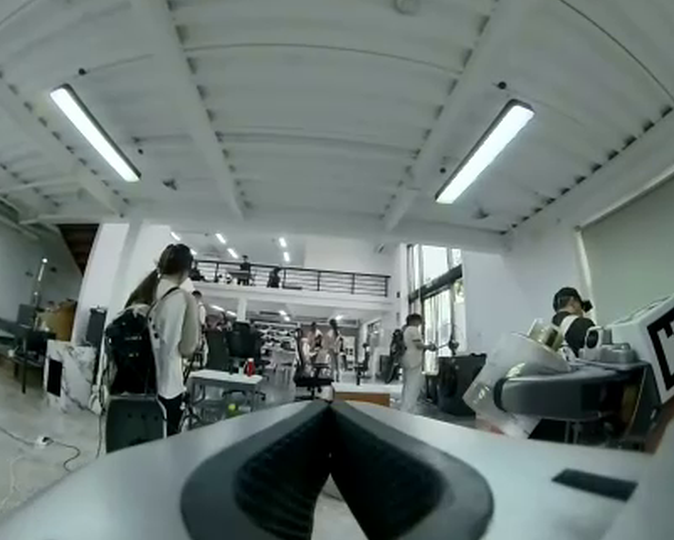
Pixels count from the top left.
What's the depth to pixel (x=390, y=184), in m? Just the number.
2.76

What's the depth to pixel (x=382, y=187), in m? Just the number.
2.81

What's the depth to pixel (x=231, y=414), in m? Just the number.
2.43

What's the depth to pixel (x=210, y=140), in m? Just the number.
2.00

